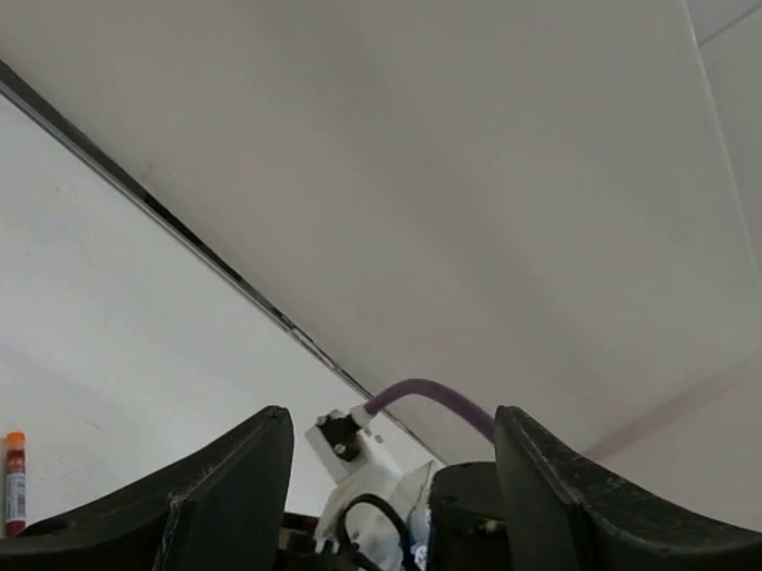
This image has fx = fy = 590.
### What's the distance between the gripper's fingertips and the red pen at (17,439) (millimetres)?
Approximately 309 millimetres

